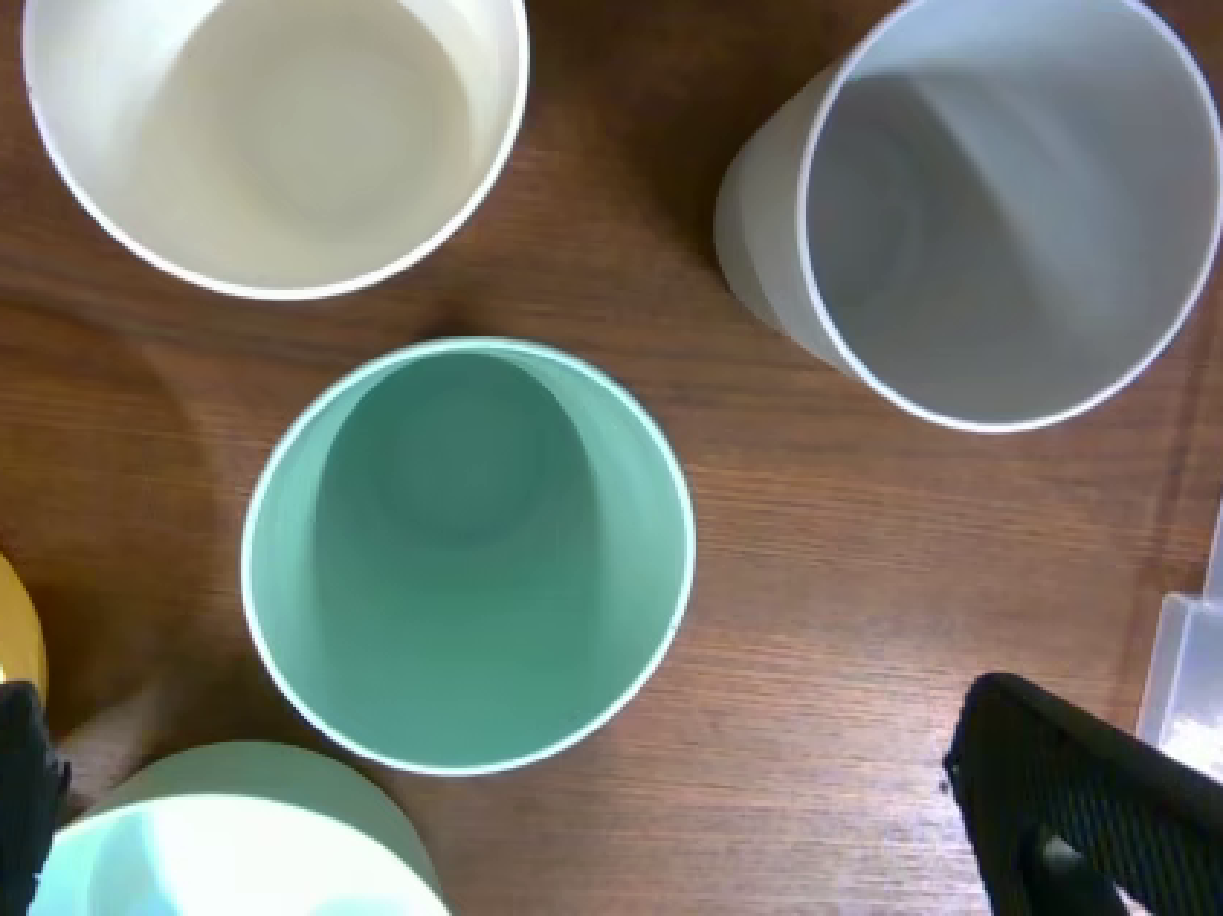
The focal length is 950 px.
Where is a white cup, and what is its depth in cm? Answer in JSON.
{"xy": [972, 195], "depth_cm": 22.1}
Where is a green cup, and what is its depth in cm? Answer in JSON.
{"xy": [470, 529], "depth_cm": 24.3}
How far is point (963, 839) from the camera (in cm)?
27.0
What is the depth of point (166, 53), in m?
0.18
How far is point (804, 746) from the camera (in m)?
0.26
